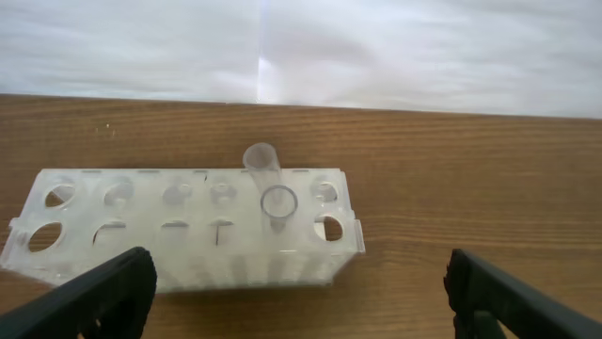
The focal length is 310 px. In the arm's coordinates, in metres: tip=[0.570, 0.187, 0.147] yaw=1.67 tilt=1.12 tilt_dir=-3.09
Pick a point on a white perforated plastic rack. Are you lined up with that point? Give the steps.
White perforated plastic rack: pixel (227, 224)
Spot straight below the gripper: (275, 335)
Offset right in the image ≈ -0.036 m
Offset up in the image ≈ 0.044 m
Image right, in the arm's axes = (cos(yaw), sin(yaw)) = (cos(1.67), sin(1.67)) = (-0.099, 0.995)
Image up, in the arm's axes = (-sin(yaw), cos(yaw)) = (-0.995, -0.099)
Move = offset right × image right + offset up × image up = -0.036 × (-0.099, 0.995) + 0.044 × (-0.995, -0.099) = (-0.040, -0.040) m
Goal = tip + move = (0.570, 0.187) + (-0.040, -0.040) = (0.530, 0.147) m
Distance to move = √((-0.040)² + (-0.040)²) = 0.057 m
Lined up (within 0.02 m)? 0.057 ≥ 0.02, so no
